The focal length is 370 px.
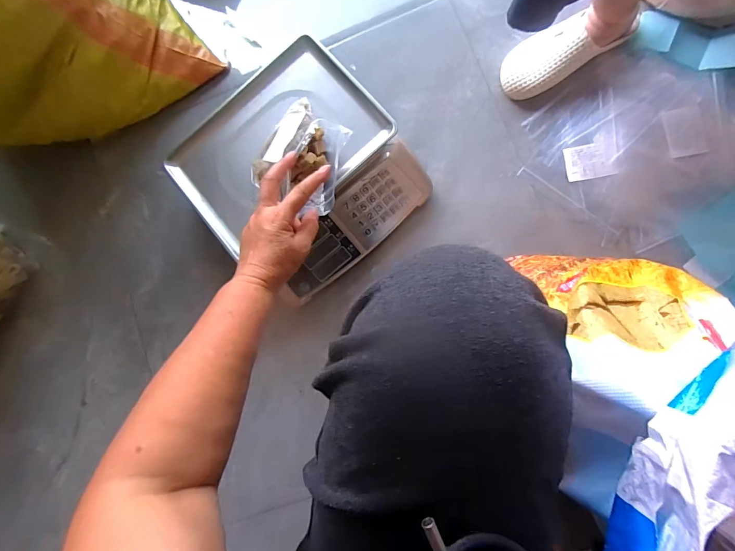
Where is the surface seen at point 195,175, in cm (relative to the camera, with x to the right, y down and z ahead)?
(-29.5, -17.2, 62.9)

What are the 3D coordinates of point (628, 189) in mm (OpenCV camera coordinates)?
(449, -149, 631)

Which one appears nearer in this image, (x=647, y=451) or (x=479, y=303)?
(x=479, y=303)

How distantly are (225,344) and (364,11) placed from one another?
28.83 inches

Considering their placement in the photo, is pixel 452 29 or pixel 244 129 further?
pixel 452 29

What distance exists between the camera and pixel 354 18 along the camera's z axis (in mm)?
741

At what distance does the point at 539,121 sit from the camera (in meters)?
0.667

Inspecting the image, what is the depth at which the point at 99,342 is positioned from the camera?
0.740 m

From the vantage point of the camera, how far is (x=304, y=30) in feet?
2.497

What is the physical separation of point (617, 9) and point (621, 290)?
0.459 metres

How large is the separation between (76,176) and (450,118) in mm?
773

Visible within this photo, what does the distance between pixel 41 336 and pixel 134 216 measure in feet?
1.010

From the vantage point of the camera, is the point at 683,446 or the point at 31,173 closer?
the point at 683,446

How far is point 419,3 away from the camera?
0.725 meters

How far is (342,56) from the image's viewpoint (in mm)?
713

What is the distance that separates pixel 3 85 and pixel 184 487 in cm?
75.6

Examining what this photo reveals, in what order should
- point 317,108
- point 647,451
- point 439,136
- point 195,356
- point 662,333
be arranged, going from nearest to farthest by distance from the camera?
1. point 647,451
2. point 195,356
3. point 662,333
4. point 317,108
5. point 439,136

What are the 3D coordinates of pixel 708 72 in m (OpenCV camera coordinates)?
(0.579, -0.344, 0.620)

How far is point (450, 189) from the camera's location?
2.207 feet

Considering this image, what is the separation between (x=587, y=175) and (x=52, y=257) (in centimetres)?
105.8

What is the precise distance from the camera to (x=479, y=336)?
202mm

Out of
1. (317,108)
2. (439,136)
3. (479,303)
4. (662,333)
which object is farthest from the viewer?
(439,136)

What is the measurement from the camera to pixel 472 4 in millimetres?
705
